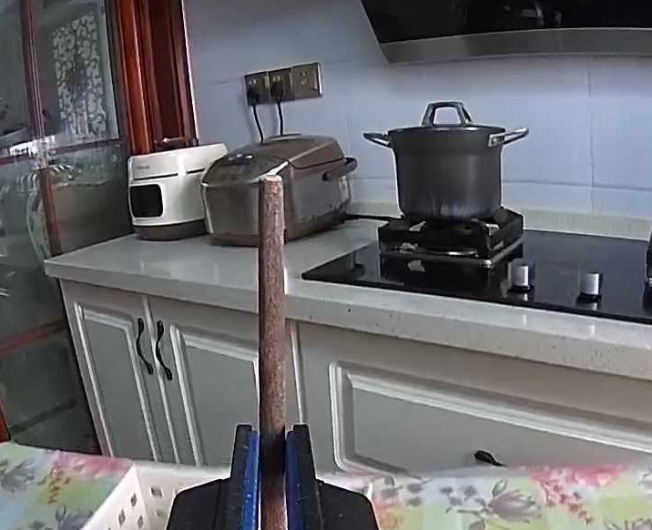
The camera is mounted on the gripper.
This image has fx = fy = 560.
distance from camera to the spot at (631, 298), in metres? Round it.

0.69 metres

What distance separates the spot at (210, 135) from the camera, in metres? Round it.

1.67 metres

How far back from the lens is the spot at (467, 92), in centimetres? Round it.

119 centimetres

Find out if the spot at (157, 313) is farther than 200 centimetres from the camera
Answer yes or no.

no

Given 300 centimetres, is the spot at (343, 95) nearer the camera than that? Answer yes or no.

yes

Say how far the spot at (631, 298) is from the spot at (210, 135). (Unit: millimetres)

1316 millimetres

